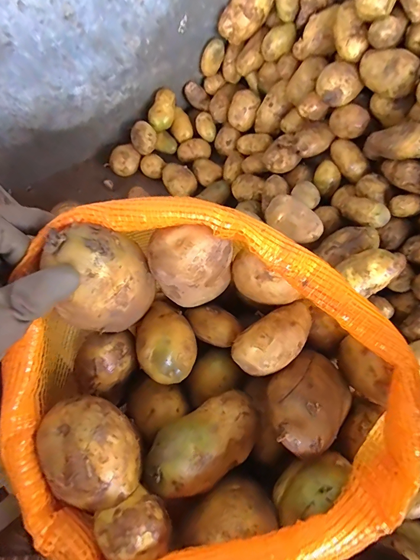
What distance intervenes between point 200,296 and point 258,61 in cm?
70.1

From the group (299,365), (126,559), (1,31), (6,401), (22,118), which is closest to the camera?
(126,559)

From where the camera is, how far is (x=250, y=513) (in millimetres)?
255

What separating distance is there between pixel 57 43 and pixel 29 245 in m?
0.60

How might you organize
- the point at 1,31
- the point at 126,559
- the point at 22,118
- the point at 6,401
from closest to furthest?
the point at 126,559 → the point at 6,401 → the point at 1,31 → the point at 22,118

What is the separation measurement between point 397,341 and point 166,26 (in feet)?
2.59

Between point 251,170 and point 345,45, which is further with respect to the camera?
point 251,170

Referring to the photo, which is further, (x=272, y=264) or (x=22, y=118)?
(x=22, y=118)

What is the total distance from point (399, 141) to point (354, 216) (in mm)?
142

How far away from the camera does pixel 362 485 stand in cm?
23.0

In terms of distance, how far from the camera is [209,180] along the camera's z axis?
31.68 inches

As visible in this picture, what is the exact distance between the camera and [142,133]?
79.8 centimetres

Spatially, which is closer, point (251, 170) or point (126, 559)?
point (126, 559)

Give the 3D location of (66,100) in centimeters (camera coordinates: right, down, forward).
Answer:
(-31.1, -38.8, 72.6)

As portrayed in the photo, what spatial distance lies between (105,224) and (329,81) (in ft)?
1.86

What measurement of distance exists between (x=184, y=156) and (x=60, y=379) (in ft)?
2.20

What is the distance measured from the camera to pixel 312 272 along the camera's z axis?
0.26 m

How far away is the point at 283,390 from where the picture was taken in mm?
284

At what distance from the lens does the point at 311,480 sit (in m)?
0.26

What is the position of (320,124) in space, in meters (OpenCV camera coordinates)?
(0.232, -0.327, 0.706)

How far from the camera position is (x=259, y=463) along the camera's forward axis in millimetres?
306

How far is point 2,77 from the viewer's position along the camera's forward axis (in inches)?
24.86

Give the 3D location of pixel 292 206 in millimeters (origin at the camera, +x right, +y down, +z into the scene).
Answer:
(156, -138, 631)
